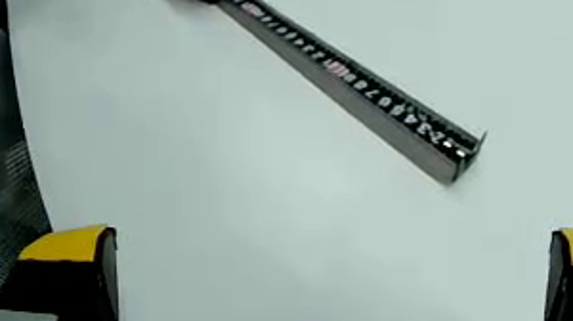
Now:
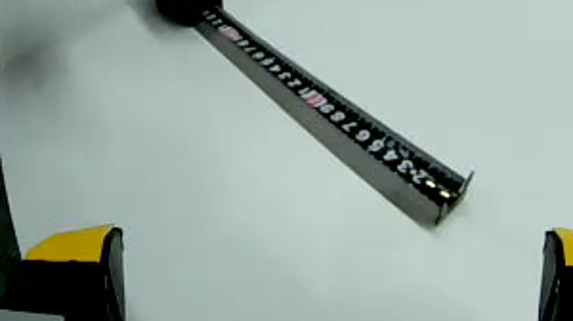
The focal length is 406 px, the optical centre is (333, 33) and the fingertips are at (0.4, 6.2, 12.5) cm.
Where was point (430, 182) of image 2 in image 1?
[447, 142]
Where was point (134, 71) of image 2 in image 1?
[155, 46]
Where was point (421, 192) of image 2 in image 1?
[439, 151]
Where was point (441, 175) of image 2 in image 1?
[457, 136]
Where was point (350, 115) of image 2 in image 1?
[372, 84]
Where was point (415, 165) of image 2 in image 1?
[433, 127]
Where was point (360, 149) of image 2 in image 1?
[382, 114]
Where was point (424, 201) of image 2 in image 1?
[443, 160]
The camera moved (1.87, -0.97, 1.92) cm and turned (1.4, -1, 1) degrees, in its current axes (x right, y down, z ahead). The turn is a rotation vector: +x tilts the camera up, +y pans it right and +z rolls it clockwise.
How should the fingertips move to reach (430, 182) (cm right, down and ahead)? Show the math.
In image 1: (447, 142)
Lens distortion: too large to triangulate
Depth by eye ≈ 18.1 cm
Right of the camera ≈ 4.6 cm
Down from the camera ≈ 7.1 cm
Offset = (right, down, depth) - fingertips = (4.6, 7.1, 18.1) - (0.4, 6.2, 12.5) = (4.2, 0.9, 5.6) cm
Between the fingers? no
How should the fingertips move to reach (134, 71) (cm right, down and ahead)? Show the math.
In image 1: (155, 46)
Lens distortion: too large to triangulate
Depth by eye ≈ 27.0 cm
Right of the camera ≈ -14.5 cm
Down from the camera ≈ 2.8 cm
Offset = (right, down, depth) - fingertips = (-14.5, 2.8, 27.0) - (0.4, 6.2, 12.5) = (-14.9, -3.4, 14.5) cm
Between the fingers? no
